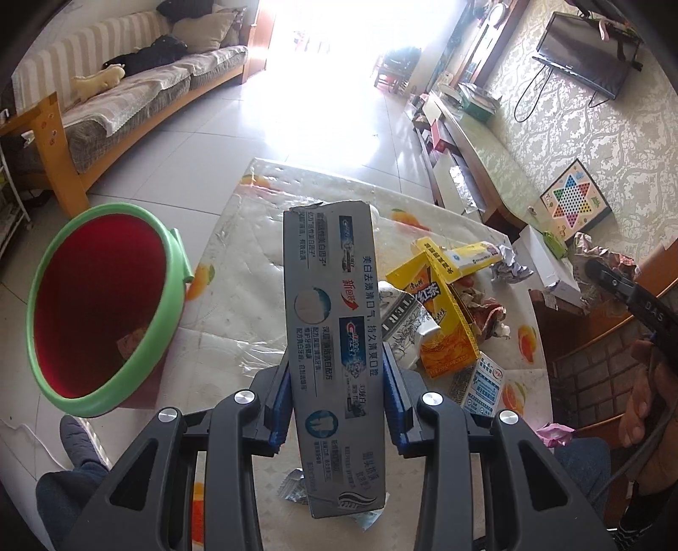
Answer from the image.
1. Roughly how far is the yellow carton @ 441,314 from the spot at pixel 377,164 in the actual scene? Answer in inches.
Roughly 50.9 inches.
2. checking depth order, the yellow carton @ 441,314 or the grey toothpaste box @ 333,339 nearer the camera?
The grey toothpaste box is closer to the camera.
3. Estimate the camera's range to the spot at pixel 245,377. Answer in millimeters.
About 220 millimeters.
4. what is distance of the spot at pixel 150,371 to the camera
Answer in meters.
It's 0.168 meters away.
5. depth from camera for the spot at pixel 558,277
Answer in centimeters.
Somewhere near 54.2 centimeters.
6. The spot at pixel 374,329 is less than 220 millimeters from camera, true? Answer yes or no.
yes
